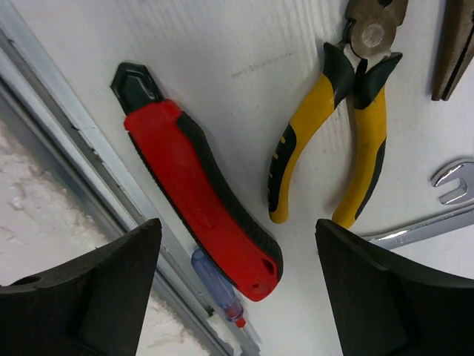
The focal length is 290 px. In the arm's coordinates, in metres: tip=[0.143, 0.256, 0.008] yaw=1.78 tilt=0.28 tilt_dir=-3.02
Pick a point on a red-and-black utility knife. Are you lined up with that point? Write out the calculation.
Red-and-black utility knife: at (199, 200)
Going straight down, the gripper lands at: (236, 209)
Gap right in the image ≈ -0.018 m
Gap up in the image ≈ 0.010 m
Image right, in the arm's axes = (cos(yaw), sin(yaw)) = (cos(1.78), sin(1.78)) = (-0.208, 0.978)
Image up, in the arm's axes = (-sin(yaw), cos(yaw)) = (-0.978, -0.208)
Move = gap right × image right + gap up × image up = -0.018 × (-0.208, 0.978) + 0.010 × (-0.978, -0.208) = (-0.006, -0.020) m
New position = tip + move = (0.143, 0.256) + (-0.006, -0.020) = (0.137, 0.236) m
Distance to move = √((-0.006)² + (-0.020)²) = 0.021 m
Lined up (within 0.02 m)? 0.021 ≥ 0.02, so no
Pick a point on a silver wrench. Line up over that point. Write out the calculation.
Silver wrench: at (445, 215)
Going straight down, the gripper lands at: (236, 209)
Gap right in the image ≈ 0.133 m
Gap up in the image ≈ -0.019 m
Image right, in the arm's axes = (cos(yaw), sin(yaw)) = (cos(1.78), sin(1.78)) = (-0.208, 0.978)
Image up, in the arm's axes = (-sin(yaw), cos(yaw)) = (-0.978, -0.208)
Move = gap right × image right + gap up × image up = 0.133 × (-0.208, 0.978) + (-0.019) × (-0.978, -0.208) = (-0.009, 0.134) m
New position = tip + move = (0.143, 0.256) + (-0.009, 0.134) = (0.134, 0.390) m
Distance to move = √((-0.009)² + 0.134²) = 0.134 m
Lined up to begin with (within 0.02 m)? 0.134 ≥ 0.02, so no
